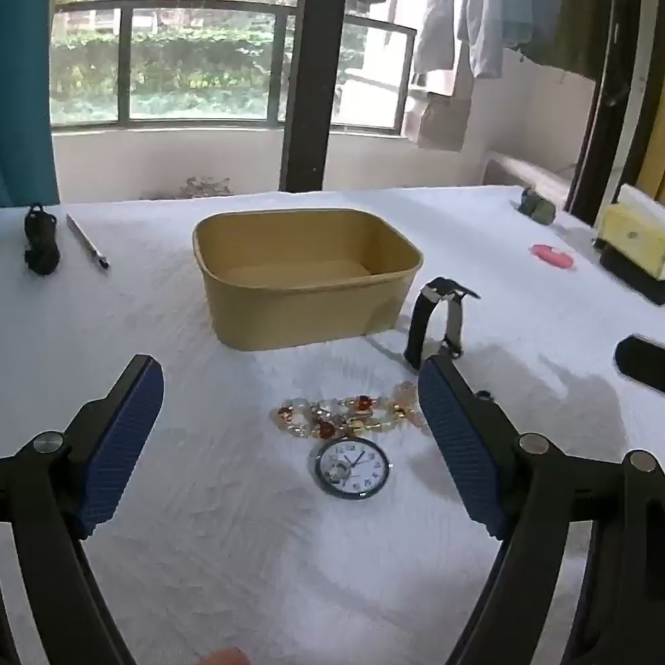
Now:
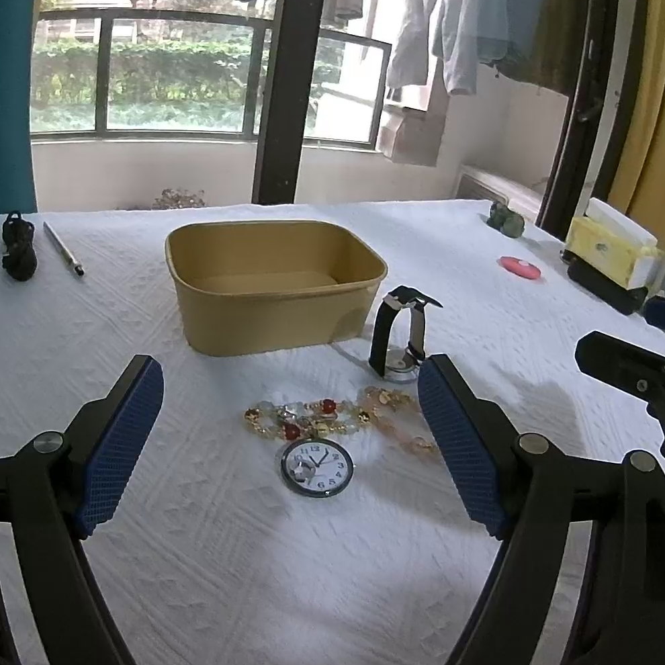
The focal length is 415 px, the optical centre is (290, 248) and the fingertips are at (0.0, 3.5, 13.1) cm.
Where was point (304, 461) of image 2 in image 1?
[340, 461]
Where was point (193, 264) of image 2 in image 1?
[220, 255]
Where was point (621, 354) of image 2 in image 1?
[658, 357]
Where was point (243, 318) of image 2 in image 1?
[273, 310]
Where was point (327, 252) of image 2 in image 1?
[359, 241]
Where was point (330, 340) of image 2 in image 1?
[364, 333]
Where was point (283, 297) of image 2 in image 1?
[314, 288]
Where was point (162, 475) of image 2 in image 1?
[187, 477]
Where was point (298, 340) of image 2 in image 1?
[331, 333]
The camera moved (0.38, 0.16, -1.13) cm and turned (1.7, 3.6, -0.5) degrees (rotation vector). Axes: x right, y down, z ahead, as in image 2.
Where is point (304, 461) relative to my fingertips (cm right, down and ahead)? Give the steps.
In image 1: (340, 461)
Lens distortion: large, but it has little effect on this depth
Corrected for the turn = (340, 461) rotated by (-1.7, -3.6, 0.5) degrees = (312, 476)
Shift in y = 476 − 461 = 15 px
Pixels from centre = 476 − 248 = 228 px
Depth = (focal length × move down − pixels from centre × move ahead) / shift = (415 × 0.16 − 228 × (-1.13)) / 15 = (66.4 − (-257.64)) / 15 = 324.04 / 15 = 21.6 cm
Right of the camera ≈ 0.9 cm
Down from the camera ≈ 12.2 cm
Offset = (right, down, depth) − fingertips = (0.9, 12.2, 21.6) − (0.0, 3.5, 13.1) = (0.9, 8.7, 8.5) cm
Between the fingers? no
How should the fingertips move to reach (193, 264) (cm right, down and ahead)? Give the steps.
In image 1: (220, 255)
Lens distortion: small
Corrected for the turn = (220, 255) rotated by (-1.7, -3.6, 0.5) degrees = (193, 267)
Shift in y = 267 − 264 = 3 px, too small to triangulate
Depth by eye ≈ 35.0 cm
Right of the camera = (x − centre x) × depth / focal length = (193 − 290) × 35.0 / 415 = -8.2 cm
Down from the camera = (y − centre y) × depth / focal length = (264 − 248) × 35.0 / 415 = 1.3 cm
Offset = (right, down, depth) − fingertips = (-8.2, 1.3, 35.0) − (0.0, 3.5, 13.1) = (-8.2, -2.2, 21.9) cm
Between the fingers? no
